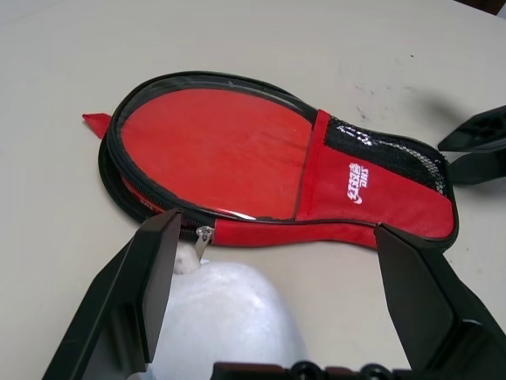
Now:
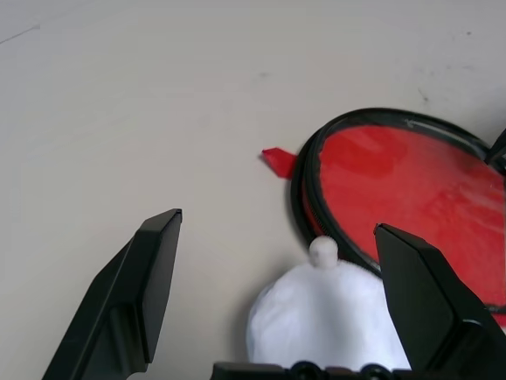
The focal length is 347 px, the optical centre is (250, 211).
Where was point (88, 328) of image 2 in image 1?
on the gripper
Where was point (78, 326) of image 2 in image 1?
on the gripper
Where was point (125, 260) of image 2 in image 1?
on the gripper
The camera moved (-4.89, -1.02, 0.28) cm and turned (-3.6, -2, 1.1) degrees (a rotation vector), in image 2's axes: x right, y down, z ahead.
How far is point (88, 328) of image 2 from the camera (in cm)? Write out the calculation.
Match in image 1: it moves with the camera, so can't triangulate
Depth by eye ≈ 7.1 cm
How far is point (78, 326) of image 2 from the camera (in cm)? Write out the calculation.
Match in image 1: it moves with the camera, so can't triangulate
Depth by eye ≈ 7.2 cm
